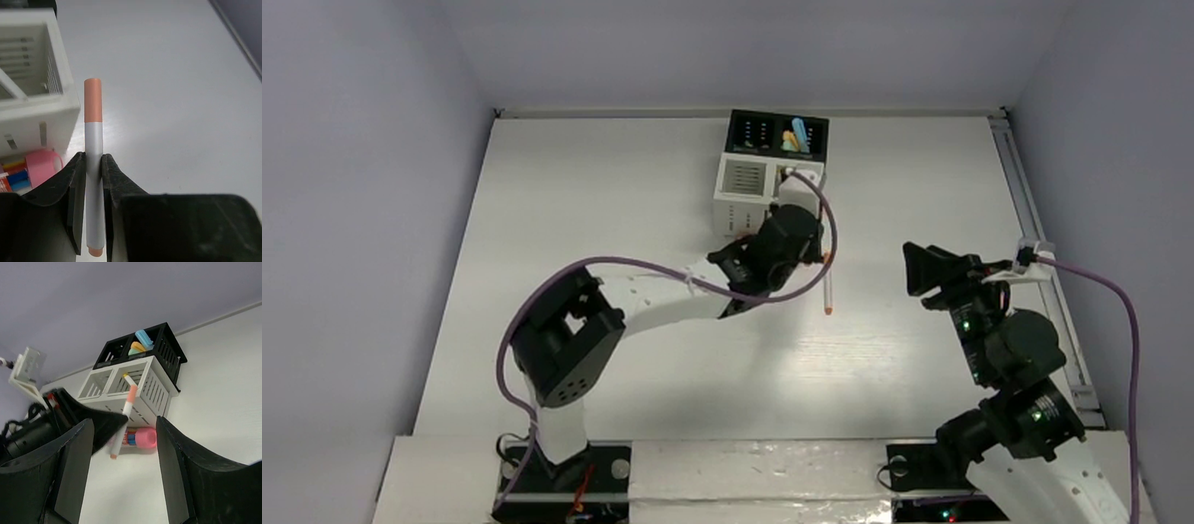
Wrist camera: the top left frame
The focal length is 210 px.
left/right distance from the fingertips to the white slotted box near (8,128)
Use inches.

Left 2.8 inches.

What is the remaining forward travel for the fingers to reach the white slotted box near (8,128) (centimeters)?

About 3.3 centimeters.

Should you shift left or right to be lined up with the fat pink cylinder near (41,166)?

Left.

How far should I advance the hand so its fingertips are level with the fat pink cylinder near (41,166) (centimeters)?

About 4.1 centimeters.

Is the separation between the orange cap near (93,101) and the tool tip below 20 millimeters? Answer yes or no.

No.

